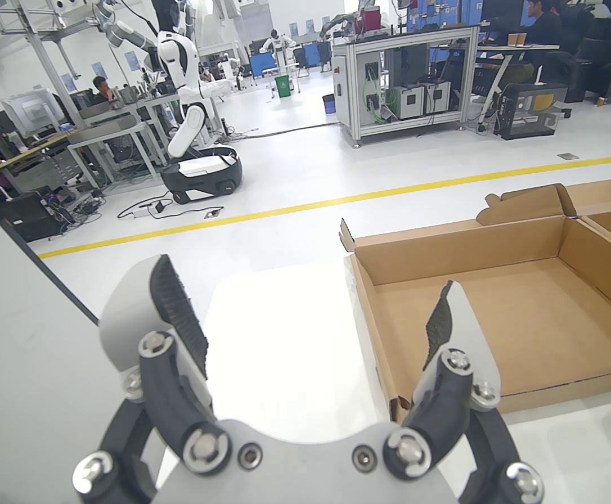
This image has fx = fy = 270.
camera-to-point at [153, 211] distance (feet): 8.3
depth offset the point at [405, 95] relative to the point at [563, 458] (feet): 8.2
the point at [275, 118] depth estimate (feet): 14.5
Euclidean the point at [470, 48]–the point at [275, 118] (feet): 9.2
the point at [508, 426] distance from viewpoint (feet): 0.8
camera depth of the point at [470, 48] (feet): 8.2
